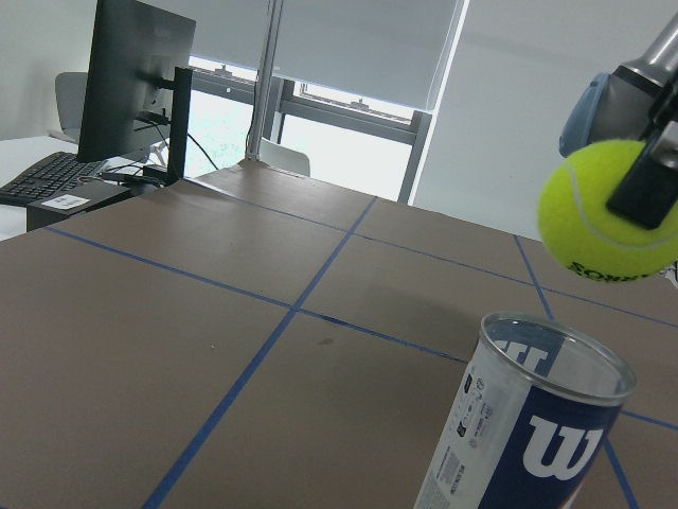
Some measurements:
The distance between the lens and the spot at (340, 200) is 1.3 metres.
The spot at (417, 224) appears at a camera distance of 1.2 metres.
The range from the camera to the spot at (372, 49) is 2.4 metres.
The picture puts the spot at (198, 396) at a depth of 0.5 metres.
